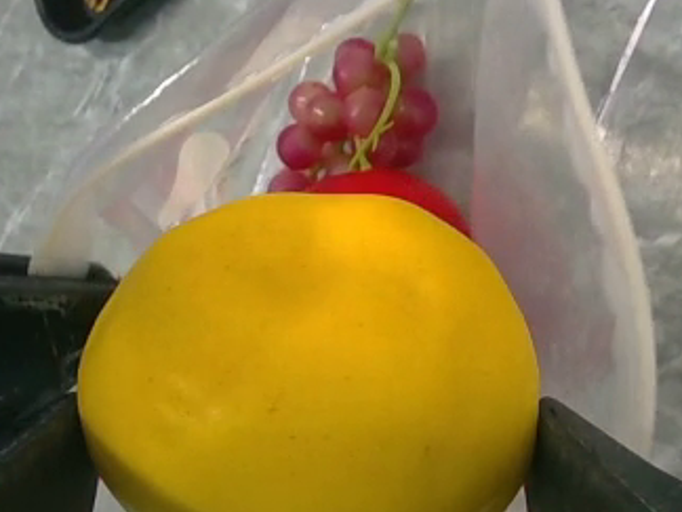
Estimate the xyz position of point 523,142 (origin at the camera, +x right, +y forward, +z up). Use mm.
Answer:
(70, 322, 43)

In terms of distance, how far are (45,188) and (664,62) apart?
35.2 cm

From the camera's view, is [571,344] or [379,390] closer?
[379,390]

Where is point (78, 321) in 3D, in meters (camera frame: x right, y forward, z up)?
(-0.052, 0.162, -0.013)

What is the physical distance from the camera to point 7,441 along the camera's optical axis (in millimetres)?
116

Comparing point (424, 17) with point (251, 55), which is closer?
point (424, 17)

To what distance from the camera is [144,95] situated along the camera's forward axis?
448mm

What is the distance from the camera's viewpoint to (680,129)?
0.951 ft

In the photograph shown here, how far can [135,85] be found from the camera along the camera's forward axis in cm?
45.3

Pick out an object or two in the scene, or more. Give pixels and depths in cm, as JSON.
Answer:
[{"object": "yellow citrus", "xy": [308, 392], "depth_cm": 11.4}]

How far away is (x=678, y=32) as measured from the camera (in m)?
0.29

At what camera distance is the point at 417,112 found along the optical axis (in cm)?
32.2

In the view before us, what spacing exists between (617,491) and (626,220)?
214 mm

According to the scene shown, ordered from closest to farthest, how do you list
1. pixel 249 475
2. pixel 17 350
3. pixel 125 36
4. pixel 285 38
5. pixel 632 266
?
pixel 249 475, pixel 17 350, pixel 632 266, pixel 285 38, pixel 125 36

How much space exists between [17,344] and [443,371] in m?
0.08

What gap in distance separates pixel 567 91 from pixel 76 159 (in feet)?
0.95

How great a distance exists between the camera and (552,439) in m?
0.12

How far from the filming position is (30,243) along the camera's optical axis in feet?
1.64
